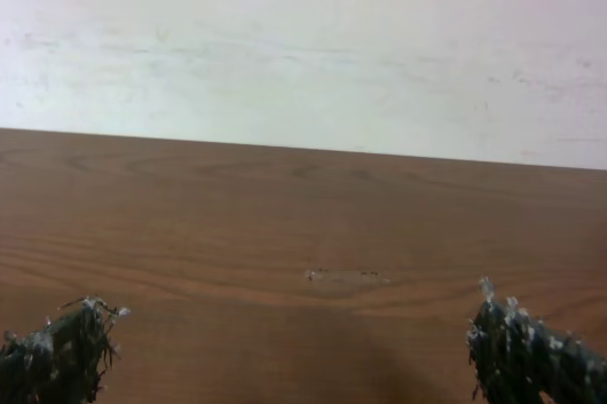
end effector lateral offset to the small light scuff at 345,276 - right: 0.063 m
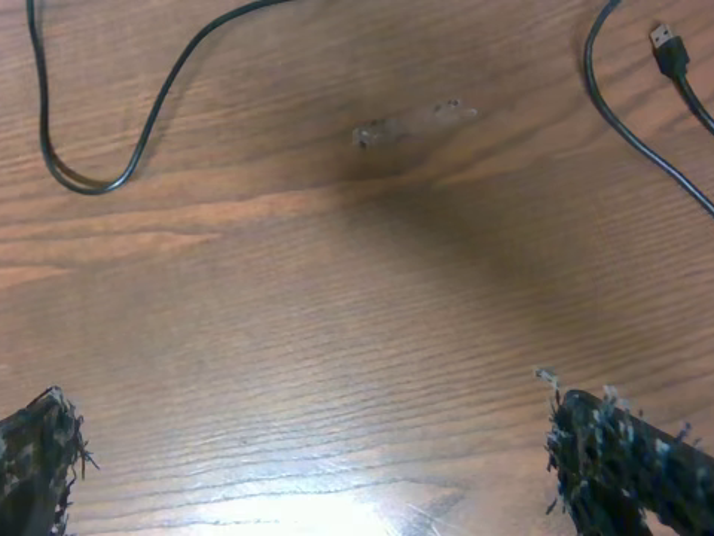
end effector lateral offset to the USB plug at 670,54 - right: 0.229 m
